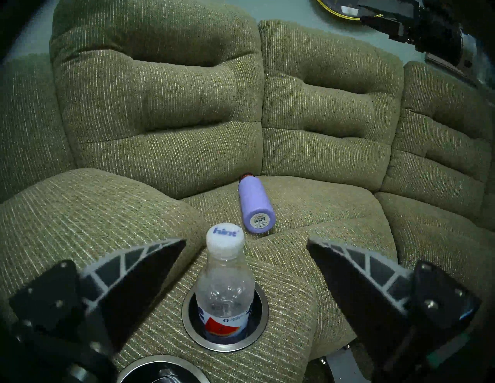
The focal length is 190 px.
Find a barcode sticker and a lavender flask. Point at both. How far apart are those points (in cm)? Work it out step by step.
Barcode sticker: at (258, 220), depth ≈ 42.2 cm
Lavender flask: at (254, 203), depth ≈ 43.2 cm
Offset across the image ≈ 3.9 cm
Depth offset = 43.2 - 42.2 = 1.0 cm
Distance = sqrt(offset across the image^2 + depth offset^2) = sqrt(3.9^2 + 1.0^2) = 4.0 cm
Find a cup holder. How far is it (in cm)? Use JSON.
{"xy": [257, 334], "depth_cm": 19.8}
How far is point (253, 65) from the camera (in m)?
0.645
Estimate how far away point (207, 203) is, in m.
0.539
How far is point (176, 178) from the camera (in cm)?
53.3
